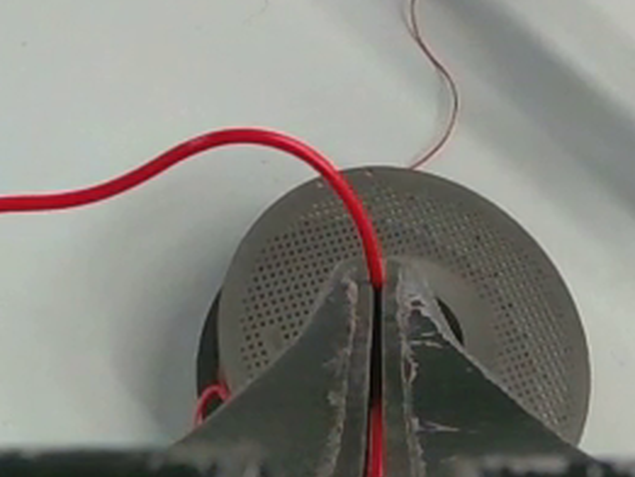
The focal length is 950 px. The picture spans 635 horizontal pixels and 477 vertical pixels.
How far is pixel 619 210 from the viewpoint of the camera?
0.653 m

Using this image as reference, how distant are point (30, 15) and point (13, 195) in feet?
0.422

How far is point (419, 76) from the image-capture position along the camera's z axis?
65.9 cm

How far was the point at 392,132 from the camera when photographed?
0.629 metres

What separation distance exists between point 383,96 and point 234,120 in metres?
0.108

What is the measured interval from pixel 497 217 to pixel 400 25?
20.3 cm

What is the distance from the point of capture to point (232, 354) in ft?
1.513

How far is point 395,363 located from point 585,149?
602 millimetres

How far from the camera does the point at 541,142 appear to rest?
0.663 metres

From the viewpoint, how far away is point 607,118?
27.19 inches

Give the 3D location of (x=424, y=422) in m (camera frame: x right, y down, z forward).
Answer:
(0.010, 0.016, 0.085)

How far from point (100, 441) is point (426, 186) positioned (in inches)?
8.58

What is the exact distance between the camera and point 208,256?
1.811 ft

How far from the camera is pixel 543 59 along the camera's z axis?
701mm

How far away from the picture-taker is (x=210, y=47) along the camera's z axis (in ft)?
2.038

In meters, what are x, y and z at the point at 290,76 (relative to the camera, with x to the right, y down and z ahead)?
(-0.017, -0.108, 0.628)

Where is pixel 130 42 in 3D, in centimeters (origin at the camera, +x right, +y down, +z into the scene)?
(-11.8, -12.5, 60.7)

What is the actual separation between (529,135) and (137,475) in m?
0.650
